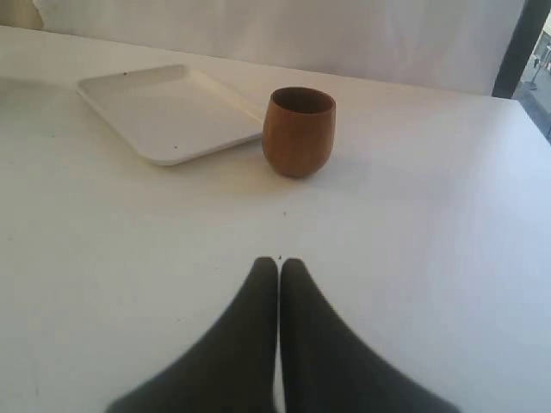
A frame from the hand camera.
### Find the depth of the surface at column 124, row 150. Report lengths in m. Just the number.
0.460

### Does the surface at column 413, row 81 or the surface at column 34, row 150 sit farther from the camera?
surface at column 413, row 81

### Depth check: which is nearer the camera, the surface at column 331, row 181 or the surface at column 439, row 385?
surface at column 439, row 385

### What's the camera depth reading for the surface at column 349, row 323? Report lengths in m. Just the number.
0.300

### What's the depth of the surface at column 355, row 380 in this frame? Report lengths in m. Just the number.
0.063

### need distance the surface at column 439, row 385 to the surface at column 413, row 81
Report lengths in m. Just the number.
0.550

